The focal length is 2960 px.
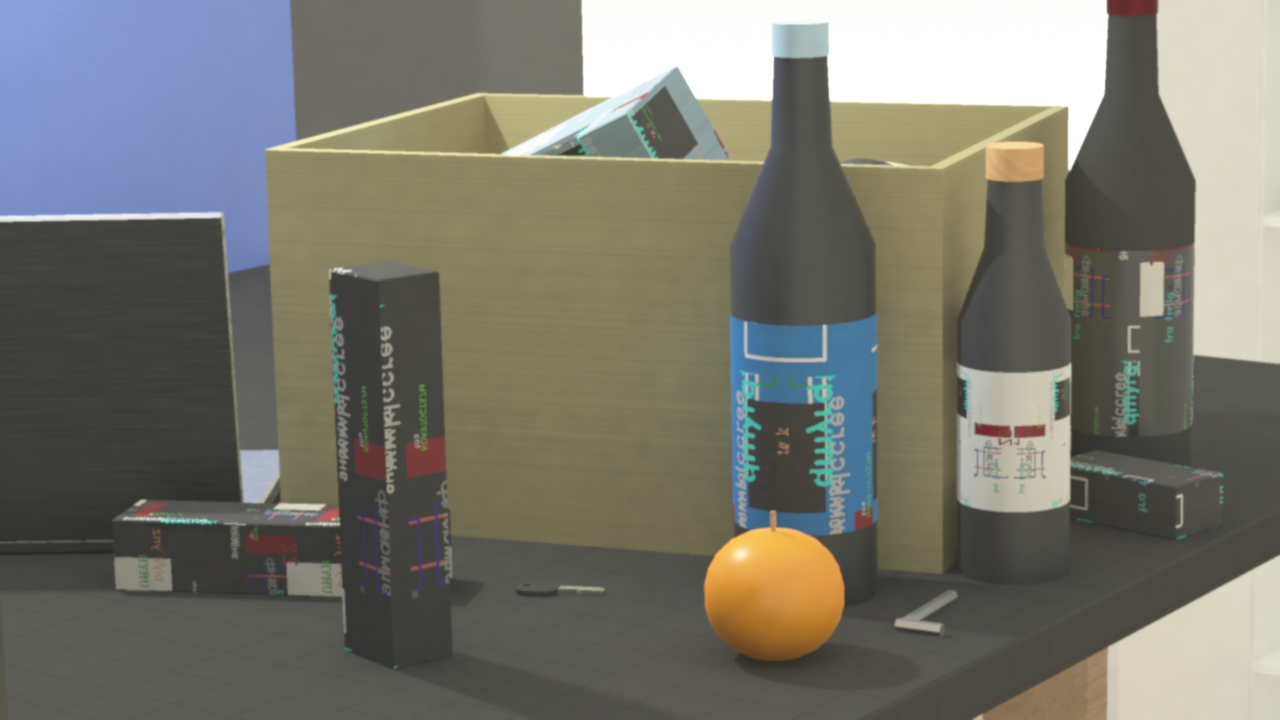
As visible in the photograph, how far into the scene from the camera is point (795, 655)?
143.3 cm

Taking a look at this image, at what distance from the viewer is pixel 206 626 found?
152.6 centimetres

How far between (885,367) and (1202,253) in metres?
1.672

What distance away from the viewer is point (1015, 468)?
155.8 cm

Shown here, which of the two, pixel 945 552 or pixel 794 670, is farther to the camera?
pixel 945 552

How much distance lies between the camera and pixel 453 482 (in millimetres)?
1692

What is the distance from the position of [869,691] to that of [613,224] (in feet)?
1.143

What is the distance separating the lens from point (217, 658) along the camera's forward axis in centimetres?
147.0

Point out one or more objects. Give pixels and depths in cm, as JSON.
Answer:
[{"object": "box", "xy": [1144, 495], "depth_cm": 166.3}, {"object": "bottle", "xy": [1131, 259], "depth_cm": 171.1}]

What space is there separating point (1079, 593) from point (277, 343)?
48.8 cm

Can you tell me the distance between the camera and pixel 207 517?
5.217 feet

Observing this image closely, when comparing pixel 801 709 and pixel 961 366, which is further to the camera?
pixel 961 366

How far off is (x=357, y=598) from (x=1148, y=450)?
0.519 metres

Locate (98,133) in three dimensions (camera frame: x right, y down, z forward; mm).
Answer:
(-454, -190, 2477)

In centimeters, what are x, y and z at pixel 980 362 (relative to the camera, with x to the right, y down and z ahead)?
(17.9, 0.1, 155.5)

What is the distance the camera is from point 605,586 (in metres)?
1.585

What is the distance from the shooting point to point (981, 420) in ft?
5.121
